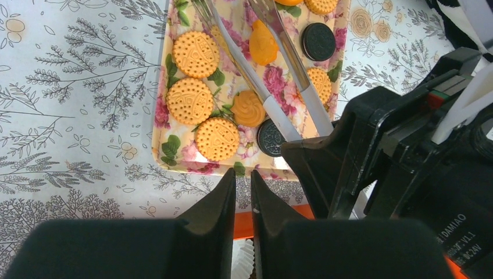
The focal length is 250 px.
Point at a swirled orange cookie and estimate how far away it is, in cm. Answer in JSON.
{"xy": [196, 49], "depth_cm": 25.5}
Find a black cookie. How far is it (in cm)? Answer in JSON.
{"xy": [317, 35], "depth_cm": 30.2}
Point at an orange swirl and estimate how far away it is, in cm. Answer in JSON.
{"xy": [247, 108], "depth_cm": 27.6}
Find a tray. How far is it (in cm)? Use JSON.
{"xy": [225, 82], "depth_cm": 27.9}
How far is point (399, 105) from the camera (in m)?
0.099
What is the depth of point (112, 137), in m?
0.247
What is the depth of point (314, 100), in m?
0.188
